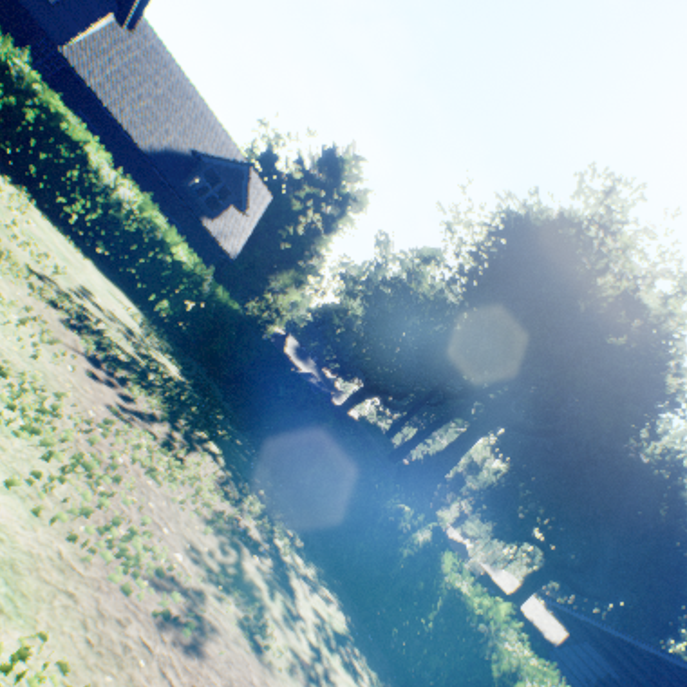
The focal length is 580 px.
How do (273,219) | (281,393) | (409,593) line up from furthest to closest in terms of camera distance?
1. (273,219)
2. (281,393)
3. (409,593)

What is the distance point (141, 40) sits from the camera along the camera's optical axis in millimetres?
30340

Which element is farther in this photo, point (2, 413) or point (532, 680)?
point (532, 680)

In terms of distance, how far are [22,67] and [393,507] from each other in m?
15.3

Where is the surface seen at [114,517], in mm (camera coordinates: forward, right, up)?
(6208, -2360, -1859)

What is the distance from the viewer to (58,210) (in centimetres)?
1988

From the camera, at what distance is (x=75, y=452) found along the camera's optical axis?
6888mm

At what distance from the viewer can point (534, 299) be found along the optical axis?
39.8 metres

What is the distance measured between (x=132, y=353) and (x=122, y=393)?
9.08 ft

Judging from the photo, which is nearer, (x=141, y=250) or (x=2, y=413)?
(x=2, y=413)

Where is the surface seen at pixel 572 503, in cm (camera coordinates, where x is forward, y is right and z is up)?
(4921, 2080, -1457)

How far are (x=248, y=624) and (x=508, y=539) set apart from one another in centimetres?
5398

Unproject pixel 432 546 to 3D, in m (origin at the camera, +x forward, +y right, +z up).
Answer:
(12.36, 2.02, -4.56)

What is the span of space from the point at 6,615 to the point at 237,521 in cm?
583

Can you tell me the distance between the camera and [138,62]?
29.6 metres

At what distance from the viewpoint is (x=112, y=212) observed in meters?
20.7

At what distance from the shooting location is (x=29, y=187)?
1831 cm

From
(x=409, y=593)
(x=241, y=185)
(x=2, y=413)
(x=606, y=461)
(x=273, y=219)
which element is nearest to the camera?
(x=2, y=413)

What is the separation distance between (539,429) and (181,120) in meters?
34.5

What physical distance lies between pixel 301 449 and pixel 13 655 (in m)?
14.2

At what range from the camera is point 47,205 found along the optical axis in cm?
1913

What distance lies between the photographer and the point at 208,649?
224 inches
